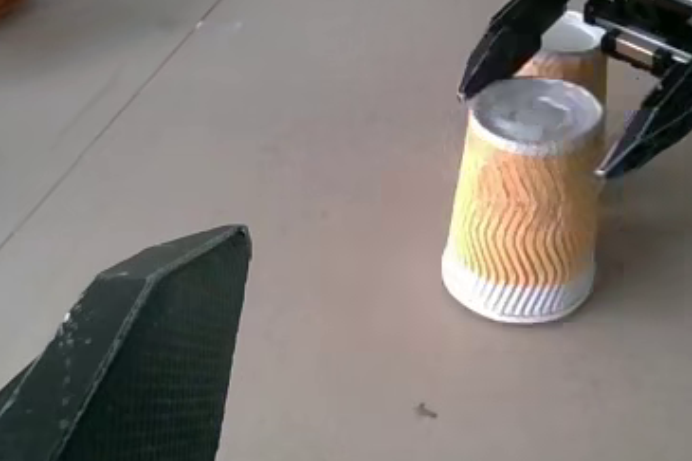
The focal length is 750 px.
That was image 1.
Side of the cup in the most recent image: right.
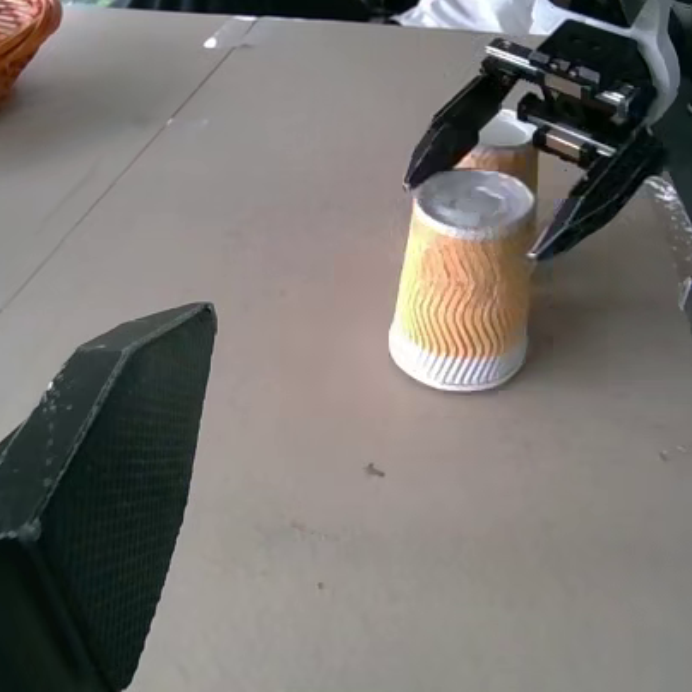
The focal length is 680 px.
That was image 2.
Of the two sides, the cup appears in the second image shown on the right.
